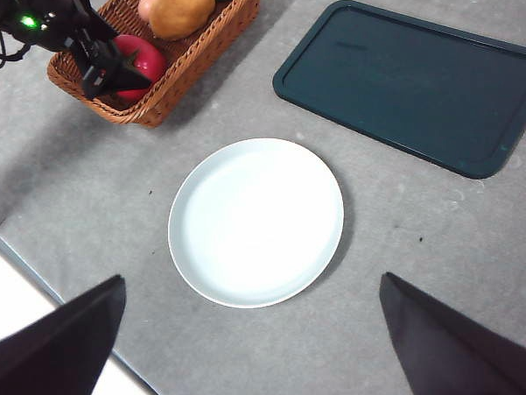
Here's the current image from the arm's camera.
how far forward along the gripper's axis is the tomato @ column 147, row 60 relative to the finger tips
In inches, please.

16.3 in ahead.

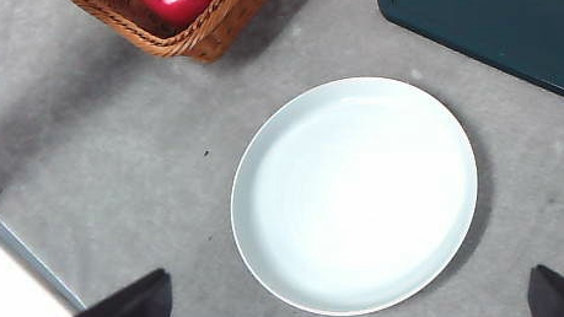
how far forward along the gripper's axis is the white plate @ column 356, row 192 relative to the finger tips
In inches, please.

10.7 in ahead.

